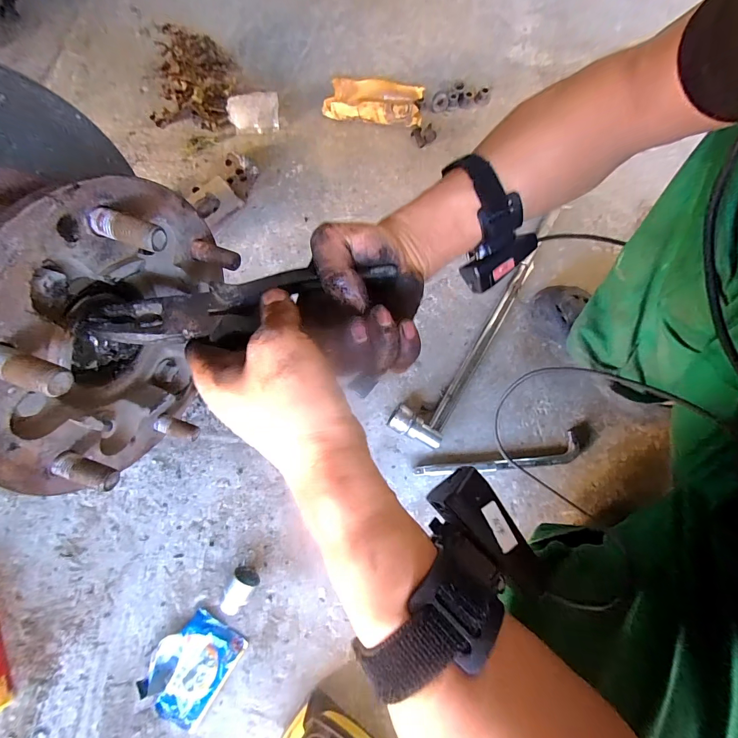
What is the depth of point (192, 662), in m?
0.467
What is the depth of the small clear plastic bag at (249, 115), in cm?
67.8
